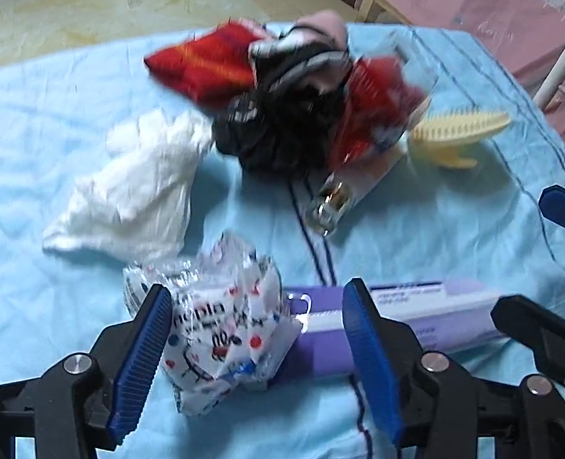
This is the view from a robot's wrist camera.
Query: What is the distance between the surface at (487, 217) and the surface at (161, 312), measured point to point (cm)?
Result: 19.5 centimeters
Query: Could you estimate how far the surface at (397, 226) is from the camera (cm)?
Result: 19.1 centimeters
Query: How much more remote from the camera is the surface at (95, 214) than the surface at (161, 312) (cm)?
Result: 2.8 centimeters
